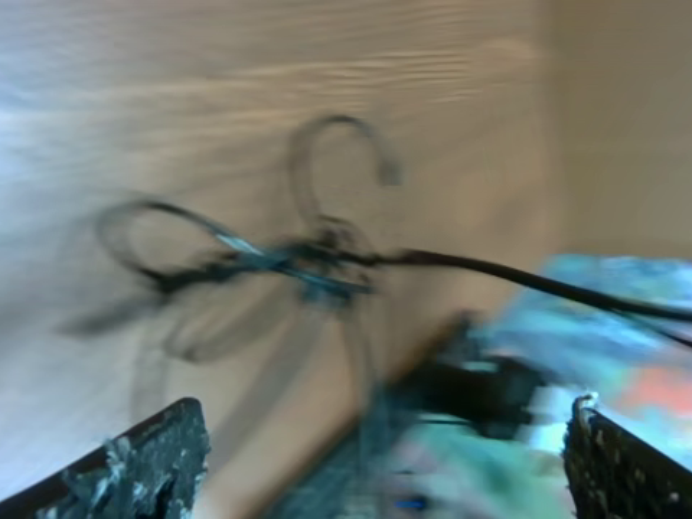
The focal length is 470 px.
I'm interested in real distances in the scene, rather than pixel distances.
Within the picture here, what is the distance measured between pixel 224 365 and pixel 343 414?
0.553 feet

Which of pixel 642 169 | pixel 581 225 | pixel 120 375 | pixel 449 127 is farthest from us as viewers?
pixel 581 225

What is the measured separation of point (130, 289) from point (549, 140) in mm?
811

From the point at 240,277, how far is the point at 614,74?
30.25 inches

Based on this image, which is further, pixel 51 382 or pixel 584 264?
pixel 584 264

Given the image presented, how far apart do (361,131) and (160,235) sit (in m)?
0.24

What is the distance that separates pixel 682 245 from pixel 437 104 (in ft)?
1.94

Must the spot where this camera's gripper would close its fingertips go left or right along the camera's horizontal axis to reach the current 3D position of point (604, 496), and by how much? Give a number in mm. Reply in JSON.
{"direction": "right", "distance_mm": 36}

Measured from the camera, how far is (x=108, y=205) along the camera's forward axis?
335 mm

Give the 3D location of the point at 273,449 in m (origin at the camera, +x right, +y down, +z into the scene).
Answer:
(-0.068, 0.179, 0.451)

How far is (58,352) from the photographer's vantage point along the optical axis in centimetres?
32.0

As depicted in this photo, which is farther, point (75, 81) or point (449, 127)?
point (449, 127)

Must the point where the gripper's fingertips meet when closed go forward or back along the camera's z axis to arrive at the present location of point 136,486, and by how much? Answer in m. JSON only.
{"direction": "back", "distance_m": 0.021}

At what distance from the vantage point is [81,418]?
0.33 meters

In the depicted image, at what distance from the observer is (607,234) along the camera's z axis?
0.91 meters

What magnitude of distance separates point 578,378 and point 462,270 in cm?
65.5

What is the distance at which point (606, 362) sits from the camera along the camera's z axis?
3.413 feet

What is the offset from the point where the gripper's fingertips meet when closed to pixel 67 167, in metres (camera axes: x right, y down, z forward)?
(-0.185, -0.092, 0.221)

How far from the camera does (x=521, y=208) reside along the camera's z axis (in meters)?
0.81

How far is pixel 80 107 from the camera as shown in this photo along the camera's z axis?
31.8 cm

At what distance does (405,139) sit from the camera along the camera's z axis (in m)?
0.56

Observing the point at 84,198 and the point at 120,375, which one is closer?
the point at 84,198

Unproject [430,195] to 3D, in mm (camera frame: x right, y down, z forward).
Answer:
(111, -84, 605)

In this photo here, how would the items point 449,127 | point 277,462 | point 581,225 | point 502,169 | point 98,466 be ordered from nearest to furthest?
point 98,466 → point 277,462 → point 449,127 → point 502,169 → point 581,225

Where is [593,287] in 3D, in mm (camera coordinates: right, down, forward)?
(549, 62, 989)

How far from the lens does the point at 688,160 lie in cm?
76.6

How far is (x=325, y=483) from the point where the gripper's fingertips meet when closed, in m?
0.43
